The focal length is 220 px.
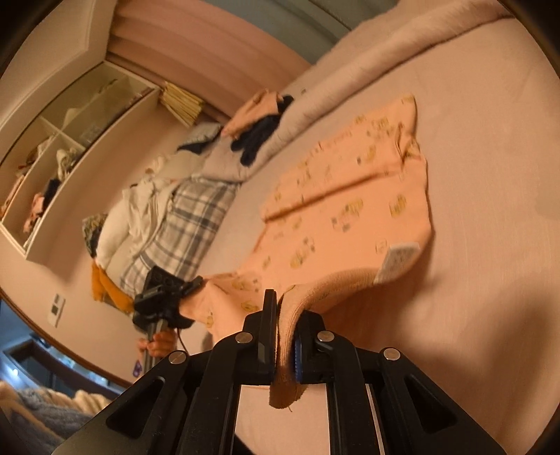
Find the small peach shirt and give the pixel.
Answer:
[354,206]

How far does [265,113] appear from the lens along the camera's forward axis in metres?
0.617

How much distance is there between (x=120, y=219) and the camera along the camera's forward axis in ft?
2.954

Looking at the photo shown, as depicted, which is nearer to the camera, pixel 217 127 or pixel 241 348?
pixel 241 348

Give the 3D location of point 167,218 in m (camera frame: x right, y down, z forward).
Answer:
(-0.490, -0.091, 0.845)

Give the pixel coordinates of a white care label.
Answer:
(399, 261)

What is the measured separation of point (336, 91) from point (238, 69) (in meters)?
1.063

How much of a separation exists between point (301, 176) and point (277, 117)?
356 millimetres

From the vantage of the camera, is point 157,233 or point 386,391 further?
point 157,233

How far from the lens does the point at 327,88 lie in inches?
16.86

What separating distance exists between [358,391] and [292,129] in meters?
0.659

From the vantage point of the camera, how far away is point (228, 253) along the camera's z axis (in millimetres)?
542

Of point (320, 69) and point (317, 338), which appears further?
point (320, 69)

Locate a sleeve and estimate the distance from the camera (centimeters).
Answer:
(336, 167), 30.4 centimeters

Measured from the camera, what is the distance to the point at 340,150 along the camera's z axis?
32.7 cm

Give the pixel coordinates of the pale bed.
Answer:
(490,139)

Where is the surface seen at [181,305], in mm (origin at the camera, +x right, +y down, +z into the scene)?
(-162, 109, 317)

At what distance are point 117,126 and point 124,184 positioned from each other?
0.452 meters

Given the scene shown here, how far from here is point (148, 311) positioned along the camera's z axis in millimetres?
336

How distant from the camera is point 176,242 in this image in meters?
0.789

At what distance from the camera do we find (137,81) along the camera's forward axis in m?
1.081
